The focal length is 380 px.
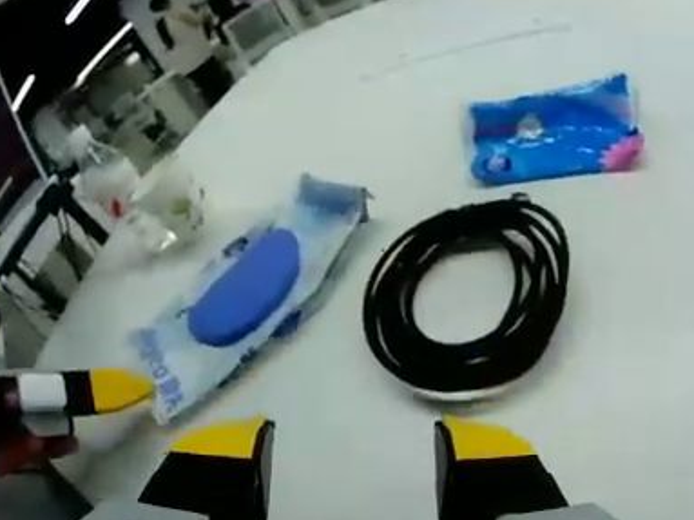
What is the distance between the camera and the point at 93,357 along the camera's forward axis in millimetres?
349

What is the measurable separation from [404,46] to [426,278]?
0.45 metres

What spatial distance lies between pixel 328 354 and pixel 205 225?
0.26 m

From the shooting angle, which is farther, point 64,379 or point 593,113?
point 593,113

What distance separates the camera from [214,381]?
232mm

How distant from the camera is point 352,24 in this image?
799mm

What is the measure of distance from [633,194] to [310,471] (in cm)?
24.1

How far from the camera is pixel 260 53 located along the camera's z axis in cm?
252.9

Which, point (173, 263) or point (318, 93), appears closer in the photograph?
point (173, 263)

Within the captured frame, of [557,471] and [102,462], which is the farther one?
[102,462]

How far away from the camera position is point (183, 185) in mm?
357

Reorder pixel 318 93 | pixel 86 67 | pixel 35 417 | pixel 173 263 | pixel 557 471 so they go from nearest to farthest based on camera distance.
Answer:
pixel 557 471 < pixel 35 417 < pixel 173 263 < pixel 318 93 < pixel 86 67

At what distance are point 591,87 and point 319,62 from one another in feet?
1.82

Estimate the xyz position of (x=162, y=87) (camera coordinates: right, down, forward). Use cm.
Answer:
(-182.4, -167.5, 318.6)

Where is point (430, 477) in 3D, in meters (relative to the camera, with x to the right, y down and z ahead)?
(0.037, 0.097, 0.148)

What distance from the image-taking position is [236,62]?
101.57 inches

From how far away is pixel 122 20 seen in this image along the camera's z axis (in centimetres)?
325.1

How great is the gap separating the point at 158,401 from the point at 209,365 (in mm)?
51

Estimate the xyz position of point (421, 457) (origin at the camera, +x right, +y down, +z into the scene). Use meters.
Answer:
(0.034, 0.090, 0.156)

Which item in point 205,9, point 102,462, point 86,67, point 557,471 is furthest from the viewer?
point 86,67

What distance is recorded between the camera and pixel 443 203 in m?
0.26

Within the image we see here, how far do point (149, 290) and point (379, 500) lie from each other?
33.1 cm

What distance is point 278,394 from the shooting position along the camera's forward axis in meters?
0.22
